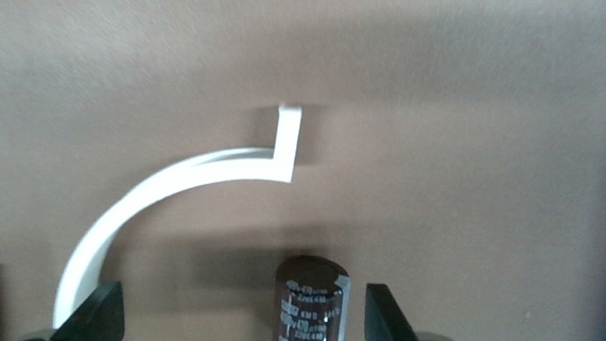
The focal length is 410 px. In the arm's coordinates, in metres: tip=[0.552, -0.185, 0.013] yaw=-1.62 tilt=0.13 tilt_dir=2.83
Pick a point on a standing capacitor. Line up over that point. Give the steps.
Standing capacitor: at (311, 331)
Going straight down, the gripper lands at: (248, 280)
Gap right in the image ~ 0.026 m
Gap up in the image ~ -0.005 m
Image right, in the arm's axes = (cos(yaw), sin(yaw)) = (cos(-1.62), sin(-1.62)) = (-0.049, -0.999)
Image up, in the arm's axes = (-sin(yaw), cos(yaw)) = (0.999, -0.049)
Move = gap right * image right + gap up * image up = 0.026 * (-0.049, -0.999) + (-0.005) * (0.999, -0.049) = (-0.006, -0.026) m
New position = tip + move = (0.552, -0.185) + (-0.006, -0.026) = (0.546, -0.211) m
Length of the move = sqrt((-0.006)**2 + (-0.026)**2) = 0.027 m
Lined up already (within 0.02 m)? 0.027 >= 0.02, so no
